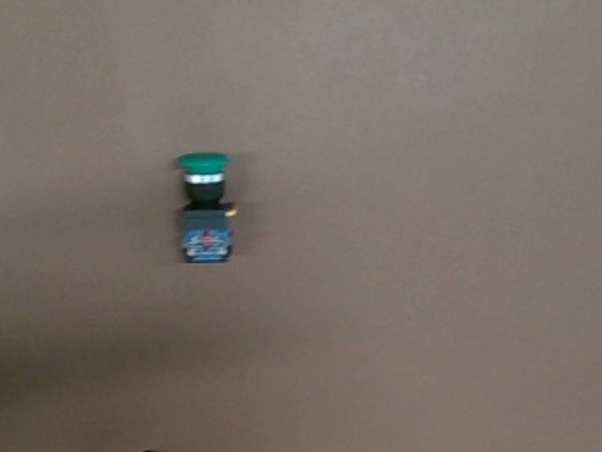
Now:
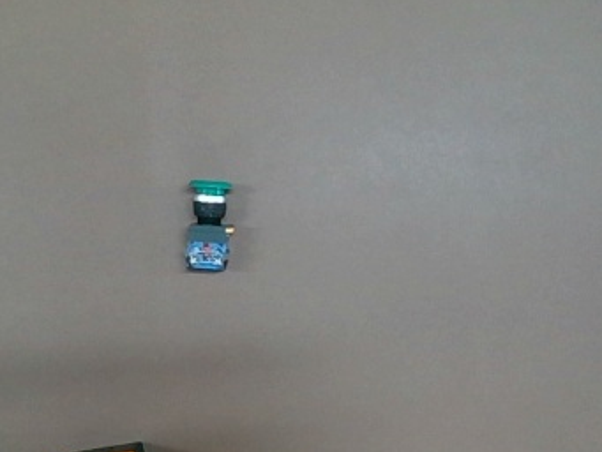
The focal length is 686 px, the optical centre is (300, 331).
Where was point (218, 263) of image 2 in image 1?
[220, 253]
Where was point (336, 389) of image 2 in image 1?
[364, 376]
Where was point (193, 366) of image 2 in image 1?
[202, 366]
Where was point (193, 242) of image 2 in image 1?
[190, 231]
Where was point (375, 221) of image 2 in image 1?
[399, 186]
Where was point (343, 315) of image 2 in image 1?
[367, 295]
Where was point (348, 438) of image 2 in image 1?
[380, 427]
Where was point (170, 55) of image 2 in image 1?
out of view
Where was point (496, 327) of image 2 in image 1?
[540, 295]
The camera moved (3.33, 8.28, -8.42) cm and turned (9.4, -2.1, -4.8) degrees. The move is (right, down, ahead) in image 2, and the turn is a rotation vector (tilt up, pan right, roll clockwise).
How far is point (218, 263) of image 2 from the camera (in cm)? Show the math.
Same point in image 1: (220, 253)
Lens distortion: small
Corrected for the turn = (220, 253) rotated by (-9.4, 2.1, 4.8) degrees = (248, 361)
Disparity in y = 361 − 263 = 98 px
Pixels from centre = 361 − 331 = 30 px
Depth = (focal length × move down − pixels from centre × move ahead) / disparity = (686 × 8.28 − 30 × (-8.42)) / 98 = (5680.08 − (-252.6)) / 98 = 5932.68 / 98 = 60.5 cm
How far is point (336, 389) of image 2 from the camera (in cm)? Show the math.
Same point in image 1: (364, 376)
Lens distortion: small
Corrected for the turn = (364, 376) rotated by (-9.4, 2.1, 4.8) degrees = (383, 498)
Disparity in y = 498 − 389 = 109 px
Pixels from centre = 498 − 331 = 167 px
Depth = (focal length × move down − pixels from centre × move ahead) / disparity = (686 × 8.28 − 167 × (-8.42)) / 109 = (5680.08 − (-1406.14)) / 109 = 7086.22 / 109 = 65.0 cm
